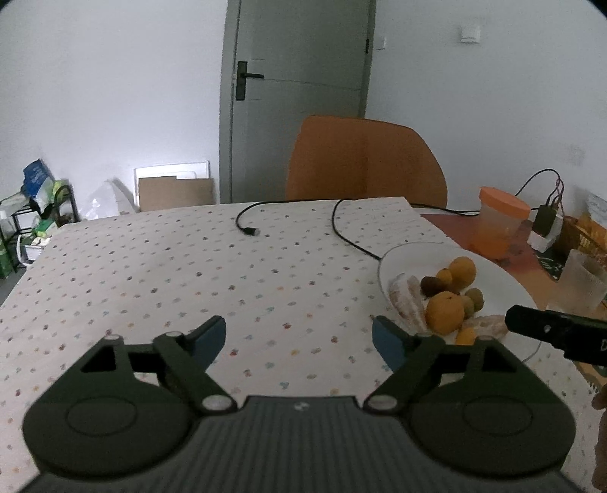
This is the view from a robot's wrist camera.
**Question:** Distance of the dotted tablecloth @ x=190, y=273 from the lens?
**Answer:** Approx. 31 cm.

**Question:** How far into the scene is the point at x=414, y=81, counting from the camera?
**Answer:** Approx. 111 cm.

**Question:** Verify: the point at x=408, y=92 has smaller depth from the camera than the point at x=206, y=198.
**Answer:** Yes.

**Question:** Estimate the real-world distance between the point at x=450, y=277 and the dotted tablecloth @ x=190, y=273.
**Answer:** Approx. 30 cm.

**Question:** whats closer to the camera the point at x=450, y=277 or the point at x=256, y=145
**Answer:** The point at x=450, y=277.

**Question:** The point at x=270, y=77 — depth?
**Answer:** Approx. 135 cm.

